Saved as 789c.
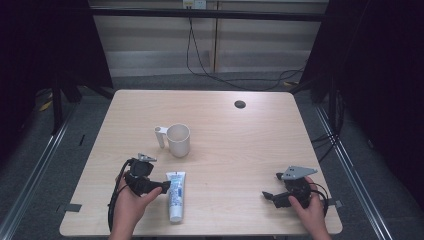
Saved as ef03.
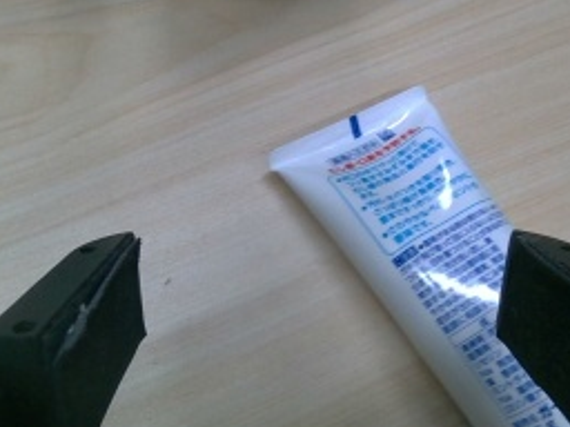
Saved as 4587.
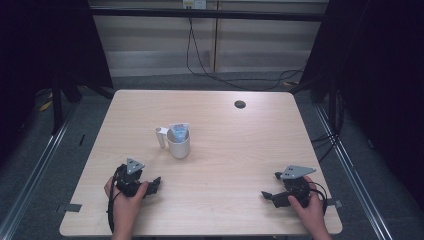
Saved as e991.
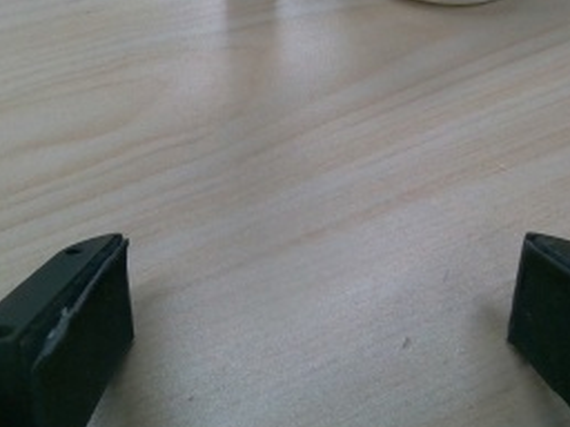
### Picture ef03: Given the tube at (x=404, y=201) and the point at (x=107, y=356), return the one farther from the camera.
It's the tube at (x=404, y=201).

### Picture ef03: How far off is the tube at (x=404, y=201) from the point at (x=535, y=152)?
I'd say 69 mm.

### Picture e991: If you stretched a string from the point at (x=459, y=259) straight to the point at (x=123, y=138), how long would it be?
Estimated: 89 mm.

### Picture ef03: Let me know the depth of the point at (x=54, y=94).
I'd say 164 mm.

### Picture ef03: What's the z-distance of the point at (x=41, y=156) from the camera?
Approximately 157 mm.

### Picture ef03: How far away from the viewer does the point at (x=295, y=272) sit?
Close to 156 mm.

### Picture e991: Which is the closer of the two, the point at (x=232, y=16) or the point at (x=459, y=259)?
The point at (x=459, y=259), it seems.

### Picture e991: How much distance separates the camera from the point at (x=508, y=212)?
118 mm, roughly.

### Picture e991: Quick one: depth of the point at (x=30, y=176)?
Roughly 121 mm from the viewpoint.

